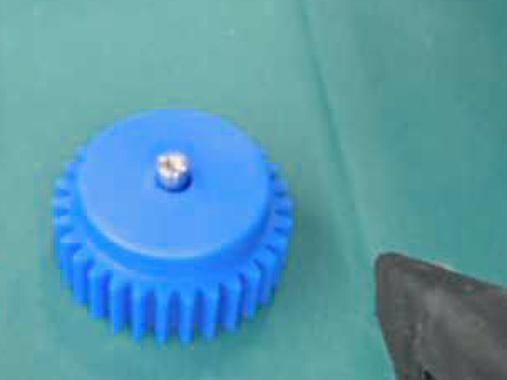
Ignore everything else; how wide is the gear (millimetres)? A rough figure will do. 87 mm
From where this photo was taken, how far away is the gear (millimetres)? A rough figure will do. 387 mm
